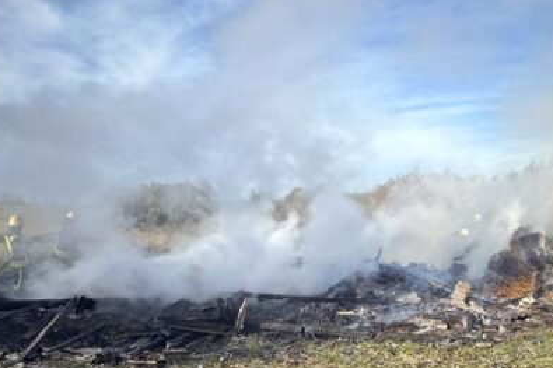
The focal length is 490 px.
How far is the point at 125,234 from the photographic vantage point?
18.2m

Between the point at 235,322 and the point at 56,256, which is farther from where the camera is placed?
the point at 56,256

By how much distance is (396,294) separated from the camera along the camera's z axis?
588 inches

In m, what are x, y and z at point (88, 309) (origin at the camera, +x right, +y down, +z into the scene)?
(-4.52, 3.09, 12.29)

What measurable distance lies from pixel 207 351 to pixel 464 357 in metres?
5.28

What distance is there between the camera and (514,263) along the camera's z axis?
65.8ft

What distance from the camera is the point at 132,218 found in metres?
18.6

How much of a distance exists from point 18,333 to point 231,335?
481cm

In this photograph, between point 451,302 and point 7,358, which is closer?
point 7,358

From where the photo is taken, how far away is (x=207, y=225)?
18907mm

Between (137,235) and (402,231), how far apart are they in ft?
40.4

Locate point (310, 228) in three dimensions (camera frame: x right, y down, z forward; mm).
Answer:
(1241, 1649, 17653)

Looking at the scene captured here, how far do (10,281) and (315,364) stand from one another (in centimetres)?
1107

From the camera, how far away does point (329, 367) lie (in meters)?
8.86

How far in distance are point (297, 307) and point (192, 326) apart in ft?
11.3

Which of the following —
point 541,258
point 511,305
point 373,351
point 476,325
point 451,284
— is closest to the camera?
point 373,351

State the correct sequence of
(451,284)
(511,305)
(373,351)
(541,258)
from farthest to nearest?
(541,258)
(451,284)
(511,305)
(373,351)

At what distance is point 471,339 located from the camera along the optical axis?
1048cm

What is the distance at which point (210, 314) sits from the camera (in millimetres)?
12292

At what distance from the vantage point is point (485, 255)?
20.9m

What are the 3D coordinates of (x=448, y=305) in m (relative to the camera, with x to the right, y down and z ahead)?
(5.03, 3.57, 13.60)

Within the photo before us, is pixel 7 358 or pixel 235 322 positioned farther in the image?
pixel 235 322

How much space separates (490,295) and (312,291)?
6709mm
